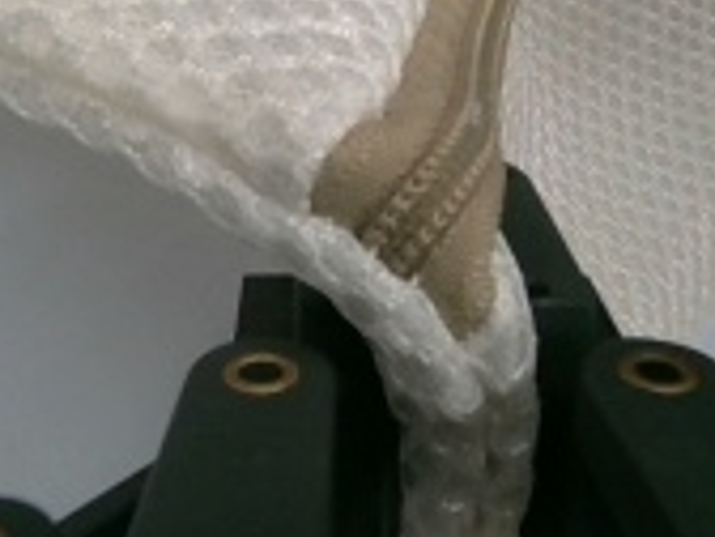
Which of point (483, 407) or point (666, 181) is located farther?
point (666, 181)

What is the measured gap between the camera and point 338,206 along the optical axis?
71 mm

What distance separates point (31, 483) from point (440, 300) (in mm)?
63

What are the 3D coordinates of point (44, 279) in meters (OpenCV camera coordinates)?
(-0.042, 0.001, 0.122)

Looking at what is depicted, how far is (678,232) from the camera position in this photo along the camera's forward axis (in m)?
0.15

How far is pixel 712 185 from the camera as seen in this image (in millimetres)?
154

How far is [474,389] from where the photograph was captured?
0.238ft

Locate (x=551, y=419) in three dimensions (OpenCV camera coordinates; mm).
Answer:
(15, 12, 76)

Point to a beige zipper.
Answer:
(470,117)

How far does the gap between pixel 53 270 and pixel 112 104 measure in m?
0.06

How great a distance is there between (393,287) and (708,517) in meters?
0.03

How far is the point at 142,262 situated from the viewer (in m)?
0.13

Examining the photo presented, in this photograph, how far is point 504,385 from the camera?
2.87 inches

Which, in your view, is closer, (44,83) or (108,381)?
(44,83)

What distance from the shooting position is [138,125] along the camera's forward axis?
73 mm

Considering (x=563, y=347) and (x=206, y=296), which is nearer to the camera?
(x=563, y=347)

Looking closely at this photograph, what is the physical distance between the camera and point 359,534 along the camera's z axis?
0.256 ft

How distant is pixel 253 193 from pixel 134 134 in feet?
0.04
